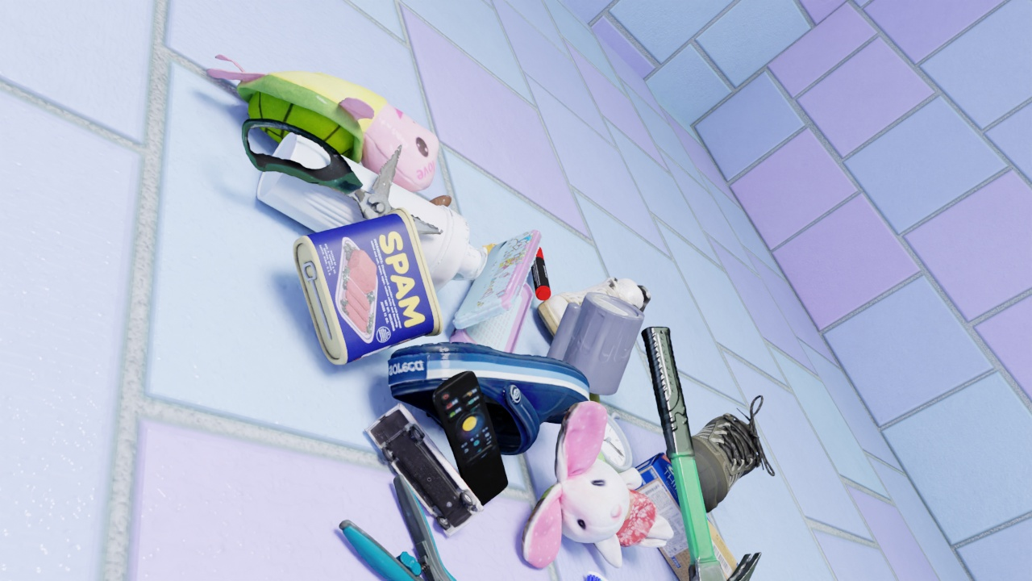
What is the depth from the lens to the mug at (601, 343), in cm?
90.4
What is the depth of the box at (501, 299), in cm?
85.7
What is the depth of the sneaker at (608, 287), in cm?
103.4
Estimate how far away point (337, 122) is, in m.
0.70
